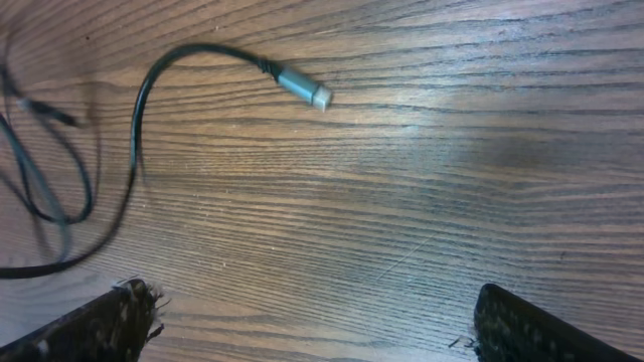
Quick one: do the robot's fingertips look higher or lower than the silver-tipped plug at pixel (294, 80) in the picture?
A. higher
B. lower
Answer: B
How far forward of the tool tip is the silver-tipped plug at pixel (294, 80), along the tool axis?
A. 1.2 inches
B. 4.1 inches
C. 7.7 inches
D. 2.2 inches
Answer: B
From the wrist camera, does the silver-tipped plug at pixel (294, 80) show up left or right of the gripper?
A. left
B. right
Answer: A
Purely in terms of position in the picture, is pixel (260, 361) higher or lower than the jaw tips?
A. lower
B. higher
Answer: A
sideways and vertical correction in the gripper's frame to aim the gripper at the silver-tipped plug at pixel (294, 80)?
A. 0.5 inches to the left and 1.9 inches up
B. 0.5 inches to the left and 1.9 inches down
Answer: A
